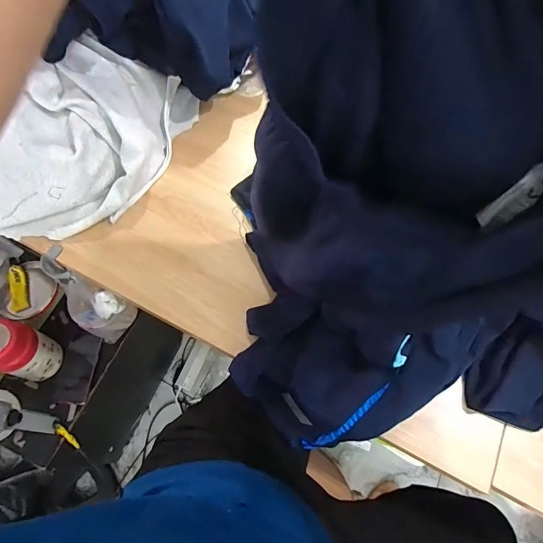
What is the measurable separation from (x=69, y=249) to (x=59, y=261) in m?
0.024

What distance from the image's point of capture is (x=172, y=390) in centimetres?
125.4

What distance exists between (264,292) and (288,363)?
0.111 m

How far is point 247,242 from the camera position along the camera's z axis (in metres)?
0.579

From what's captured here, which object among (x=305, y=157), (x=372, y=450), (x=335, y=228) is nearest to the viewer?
(x=305, y=157)

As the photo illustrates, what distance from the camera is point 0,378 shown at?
81.0 cm

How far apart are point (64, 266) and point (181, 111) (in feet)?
1.198

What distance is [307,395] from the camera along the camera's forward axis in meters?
0.502

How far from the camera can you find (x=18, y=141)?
0.554 metres

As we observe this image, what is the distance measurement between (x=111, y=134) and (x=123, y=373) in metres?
0.770

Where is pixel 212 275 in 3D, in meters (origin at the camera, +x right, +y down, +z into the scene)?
(-0.094, 0.007, 0.573)

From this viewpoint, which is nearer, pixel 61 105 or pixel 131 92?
pixel 61 105

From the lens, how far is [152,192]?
2.038 ft

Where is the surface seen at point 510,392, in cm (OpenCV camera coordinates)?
(30.0, 15.3, 47.0)

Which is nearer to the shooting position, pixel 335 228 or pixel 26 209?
pixel 335 228

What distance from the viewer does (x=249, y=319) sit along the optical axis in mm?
520

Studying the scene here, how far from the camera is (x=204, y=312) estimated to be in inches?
21.32

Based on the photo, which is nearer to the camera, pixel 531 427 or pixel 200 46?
pixel 531 427

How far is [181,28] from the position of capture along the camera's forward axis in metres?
0.563

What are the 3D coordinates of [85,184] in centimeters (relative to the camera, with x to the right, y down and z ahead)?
(-30.0, -14.1, 57.2)

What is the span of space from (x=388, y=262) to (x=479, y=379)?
308 mm

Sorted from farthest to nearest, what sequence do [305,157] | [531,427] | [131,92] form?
[131,92] > [531,427] > [305,157]

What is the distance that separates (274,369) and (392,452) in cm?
89.2
